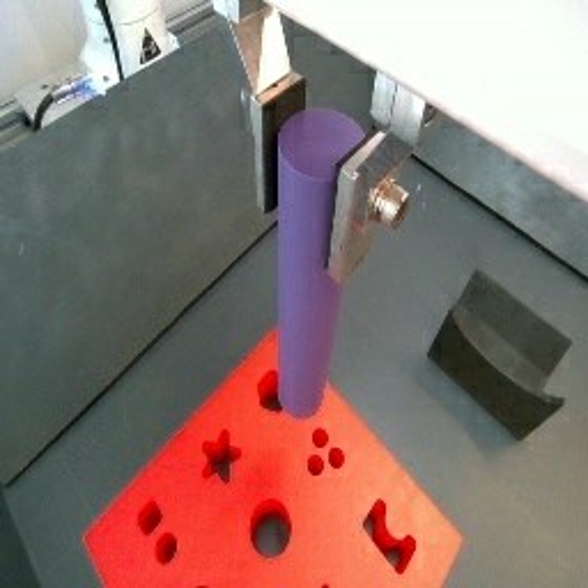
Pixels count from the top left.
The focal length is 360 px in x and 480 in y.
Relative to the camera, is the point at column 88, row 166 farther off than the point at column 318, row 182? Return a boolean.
true
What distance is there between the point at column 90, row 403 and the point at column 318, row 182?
37.9 centimeters
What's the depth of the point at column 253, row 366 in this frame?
37.1 centimeters
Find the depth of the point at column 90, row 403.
40.3 centimeters
